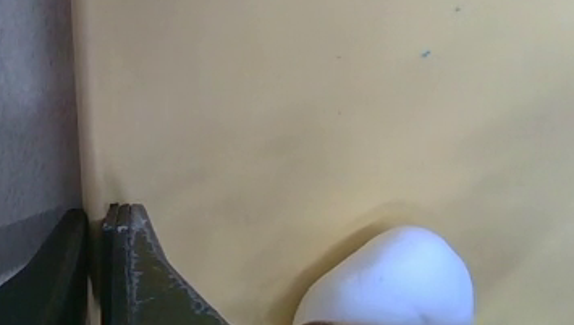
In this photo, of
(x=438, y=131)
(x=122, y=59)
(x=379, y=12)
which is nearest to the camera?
(x=122, y=59)

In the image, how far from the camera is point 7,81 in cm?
12.7

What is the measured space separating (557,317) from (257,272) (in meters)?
0.14

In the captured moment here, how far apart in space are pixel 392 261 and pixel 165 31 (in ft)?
0.30

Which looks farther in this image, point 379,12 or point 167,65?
point 379,12

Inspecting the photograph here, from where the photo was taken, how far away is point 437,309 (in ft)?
0.65

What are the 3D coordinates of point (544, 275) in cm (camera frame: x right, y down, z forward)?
(8.6, 3.8, 26.6)

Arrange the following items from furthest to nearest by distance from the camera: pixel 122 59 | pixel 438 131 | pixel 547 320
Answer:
1. pixel 547 320
2. pixel 438 131
3. pixel 122 59

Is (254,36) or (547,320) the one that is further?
(547,320)

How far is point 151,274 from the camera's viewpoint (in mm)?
106

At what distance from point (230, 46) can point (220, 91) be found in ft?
0.04

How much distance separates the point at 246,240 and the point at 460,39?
0.256ft

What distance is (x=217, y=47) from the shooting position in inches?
5.95

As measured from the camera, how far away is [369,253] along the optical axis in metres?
0.20

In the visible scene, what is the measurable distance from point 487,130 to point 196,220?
0.10 metres

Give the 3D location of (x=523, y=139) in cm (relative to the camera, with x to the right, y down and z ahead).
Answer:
(7.0, -0.8, 22.8)

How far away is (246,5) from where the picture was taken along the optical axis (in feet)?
0.50

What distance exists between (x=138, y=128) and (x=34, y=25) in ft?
0.11

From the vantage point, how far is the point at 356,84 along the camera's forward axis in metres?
0.18

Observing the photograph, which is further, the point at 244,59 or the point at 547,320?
the point at 547,320

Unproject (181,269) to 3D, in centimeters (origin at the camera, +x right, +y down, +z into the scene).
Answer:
(-2.6, 2.6, 16.9)

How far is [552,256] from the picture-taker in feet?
0.87

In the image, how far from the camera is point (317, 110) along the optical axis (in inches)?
6.88
